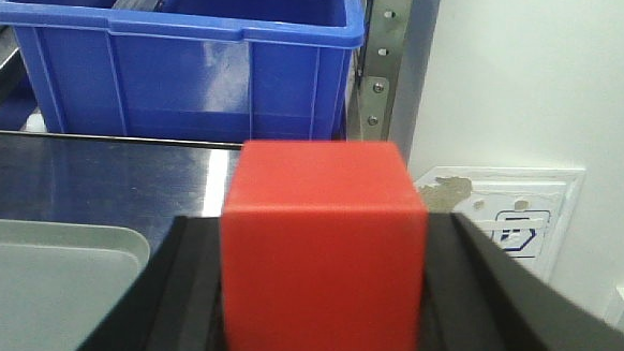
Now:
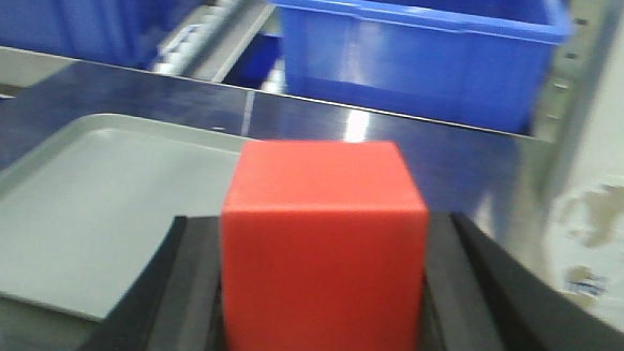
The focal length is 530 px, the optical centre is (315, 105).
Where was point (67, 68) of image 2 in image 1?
out of view
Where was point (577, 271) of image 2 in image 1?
hidden
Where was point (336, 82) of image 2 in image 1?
[106, 110]
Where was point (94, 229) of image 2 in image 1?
out of view
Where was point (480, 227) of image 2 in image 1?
hidden
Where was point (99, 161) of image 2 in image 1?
out of view
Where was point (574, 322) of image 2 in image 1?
on the gripper
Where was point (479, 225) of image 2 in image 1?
hidden
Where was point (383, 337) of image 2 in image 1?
on the gripper
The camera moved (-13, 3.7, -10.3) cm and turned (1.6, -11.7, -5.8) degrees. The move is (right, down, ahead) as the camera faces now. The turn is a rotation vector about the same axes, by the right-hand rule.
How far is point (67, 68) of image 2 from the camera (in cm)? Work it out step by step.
In image 1: out of view, so can't triangulate
Estimated depth ≈ 71.7 cm
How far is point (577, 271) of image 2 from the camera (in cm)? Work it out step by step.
In image 1: hidden, so can't triangulate
Estimated depth ≈ 96.5 cm
